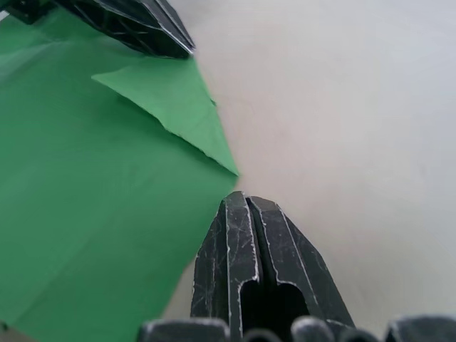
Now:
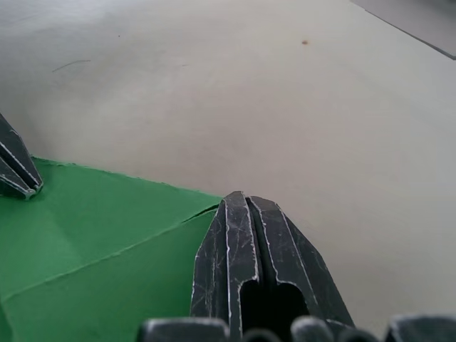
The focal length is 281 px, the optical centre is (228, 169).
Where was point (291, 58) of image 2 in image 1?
out of view
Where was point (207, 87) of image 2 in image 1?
out of view
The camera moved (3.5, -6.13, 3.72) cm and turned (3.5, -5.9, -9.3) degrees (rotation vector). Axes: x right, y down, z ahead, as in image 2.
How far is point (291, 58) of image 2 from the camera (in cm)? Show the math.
In image 1: out of view, so can't triangulate
Estimated depth ~ 16.9 cm
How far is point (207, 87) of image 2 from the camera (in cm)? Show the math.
In image 1: out of view, so can't triangulate
Estimated depth ~ 14.9 cm
